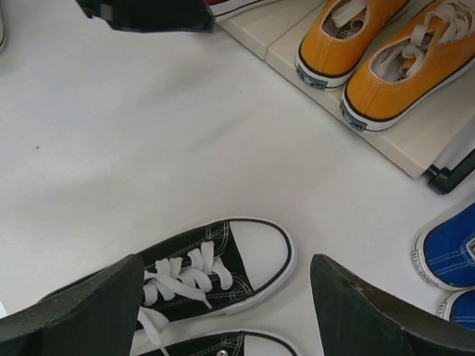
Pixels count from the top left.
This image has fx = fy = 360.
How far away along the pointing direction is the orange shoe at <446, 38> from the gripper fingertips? ~0.286 m
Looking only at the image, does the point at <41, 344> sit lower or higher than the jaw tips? lower
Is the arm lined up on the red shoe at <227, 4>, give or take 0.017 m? no
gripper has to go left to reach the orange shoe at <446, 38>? no
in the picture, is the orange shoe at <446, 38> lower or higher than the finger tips higher
